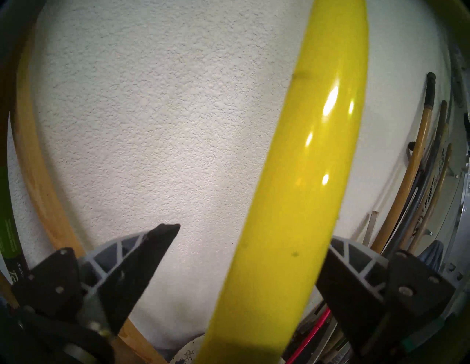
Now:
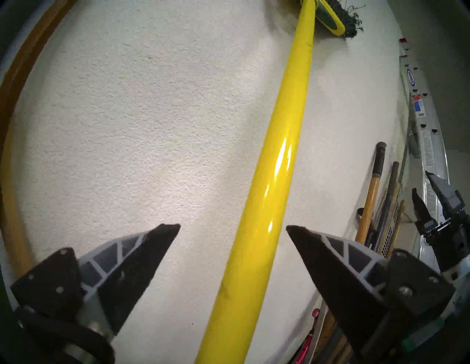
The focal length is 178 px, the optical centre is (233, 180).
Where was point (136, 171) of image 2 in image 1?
[161, 64]
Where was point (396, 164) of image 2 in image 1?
[444, 103]
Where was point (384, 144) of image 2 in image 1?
[434, 75]
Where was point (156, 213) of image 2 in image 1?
[187, 116]
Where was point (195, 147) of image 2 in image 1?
[227, 36]
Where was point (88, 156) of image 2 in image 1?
[109, 52]
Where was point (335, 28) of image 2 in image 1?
out of view
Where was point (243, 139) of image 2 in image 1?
[284, 31]
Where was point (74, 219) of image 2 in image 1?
[98, 124]
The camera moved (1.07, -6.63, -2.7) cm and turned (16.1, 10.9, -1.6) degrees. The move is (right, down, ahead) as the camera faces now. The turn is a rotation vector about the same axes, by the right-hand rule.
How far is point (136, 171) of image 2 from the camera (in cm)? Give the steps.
Same point in image 1: (161, 64)
Lens distortion: too large to triangulate
Depth by eye ≈ 22.1 cm
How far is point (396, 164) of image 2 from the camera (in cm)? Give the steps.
Same point in image 1: (444, 103)
Lens distortion: too large to triangulate
Depth by eye ≈ 88.0 cm
